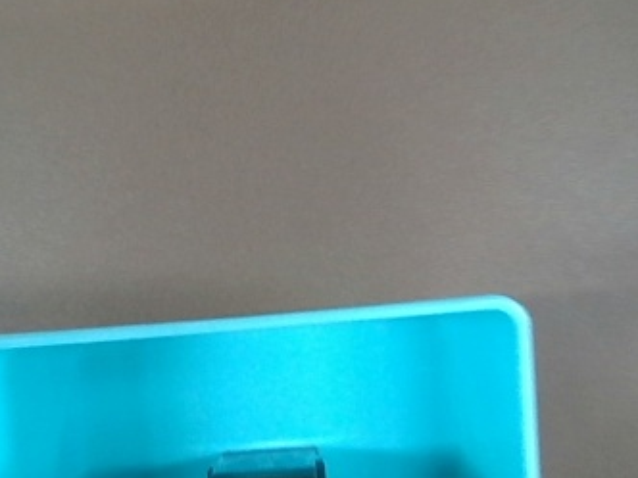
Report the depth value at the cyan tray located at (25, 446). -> 20.5cm.
